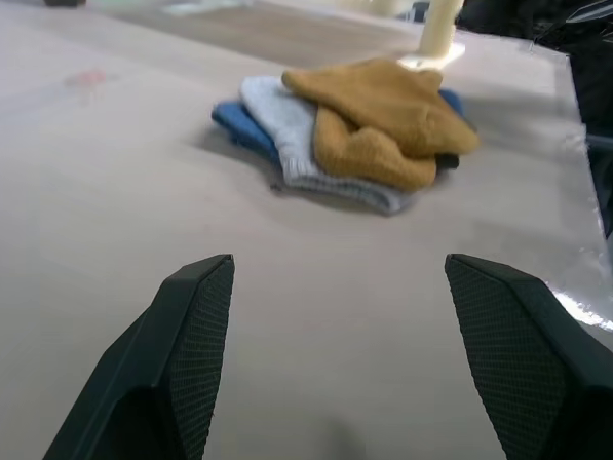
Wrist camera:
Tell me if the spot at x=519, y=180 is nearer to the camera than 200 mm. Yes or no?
No
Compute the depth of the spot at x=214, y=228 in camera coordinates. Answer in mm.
195 mm
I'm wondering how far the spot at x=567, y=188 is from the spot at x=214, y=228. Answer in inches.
8.7 in
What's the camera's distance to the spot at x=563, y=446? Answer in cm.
6.0 cm
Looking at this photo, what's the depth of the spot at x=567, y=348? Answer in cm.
6.1 cm
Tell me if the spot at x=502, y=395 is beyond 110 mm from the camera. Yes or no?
No
